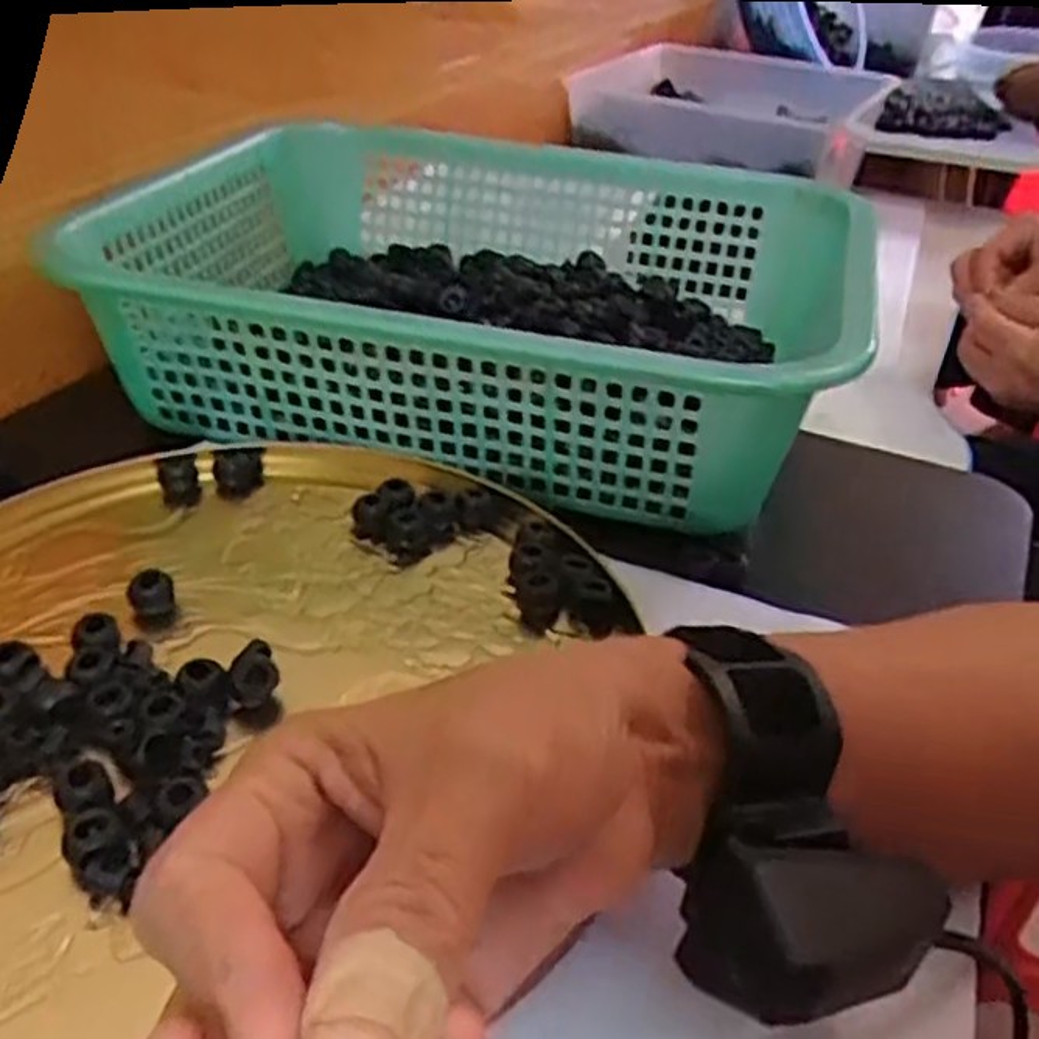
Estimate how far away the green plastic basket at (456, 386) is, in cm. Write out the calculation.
Edge pixels: (37, 259), (871, 365)
Physical span ≈ 46.8 cm
Apparent span = √((871 - 37)² + (365 - 259)²) = 841 px
Focal length ≈ 990 px
Depth = focal length · physical span / apparent span = 990 · 46.8 / 841 = 55.1 cm
